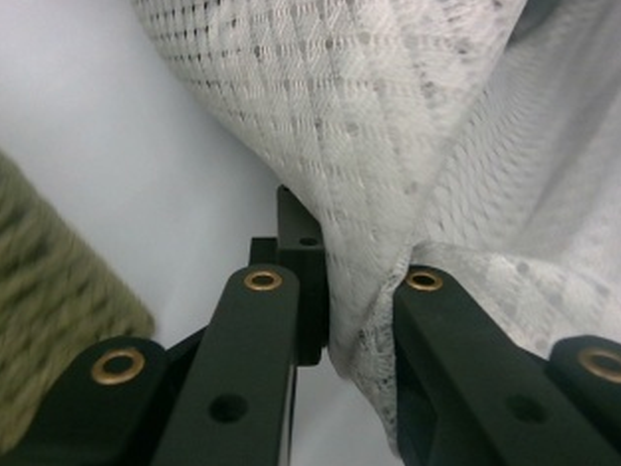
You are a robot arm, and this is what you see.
I want to know how far the spot at (x=149, y=151) is from the camera. Reply in plain English.
The distance between the lens and the spot at (x=149, y=151) is 18.4 cm.
Quick sanity check: the spot at (x=316, y=449) more than 28 cm out from the camera? Reply YES or NO.
NO
Distance between the spot at (x=149, y=151) and the spot at (x=211, y=298) please
Reply in plain English.
The straight-line distance between the spot at (x=149, y=151) and the spot at (x=211, y=298) is 7.6 cm.
